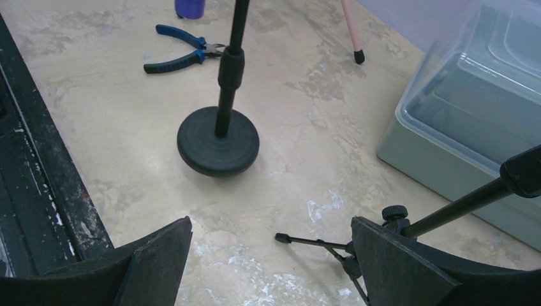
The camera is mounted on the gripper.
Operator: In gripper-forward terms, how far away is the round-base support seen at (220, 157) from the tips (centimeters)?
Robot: 17.8 centimeters.
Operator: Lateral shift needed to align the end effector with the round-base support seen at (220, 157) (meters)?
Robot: 0.066 meters to the left.
